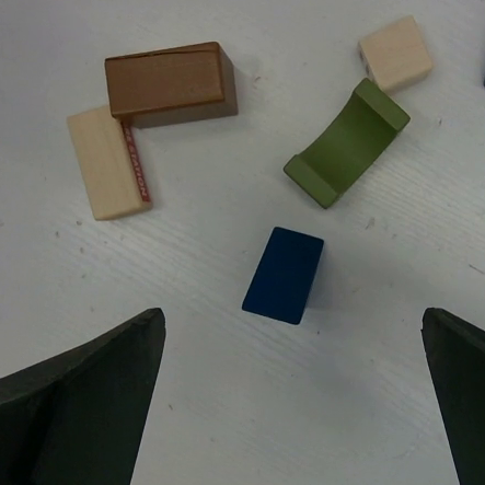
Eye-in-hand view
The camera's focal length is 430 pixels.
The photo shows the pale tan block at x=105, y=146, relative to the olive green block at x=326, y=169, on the left.
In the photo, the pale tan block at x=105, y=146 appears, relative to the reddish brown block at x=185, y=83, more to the left.
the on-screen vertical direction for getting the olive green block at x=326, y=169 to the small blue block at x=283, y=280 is down
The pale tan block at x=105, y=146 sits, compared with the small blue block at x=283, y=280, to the left in the photo.
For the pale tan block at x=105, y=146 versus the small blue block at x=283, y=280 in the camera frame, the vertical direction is up.
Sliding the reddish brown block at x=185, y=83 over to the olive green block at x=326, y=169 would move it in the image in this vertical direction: down.
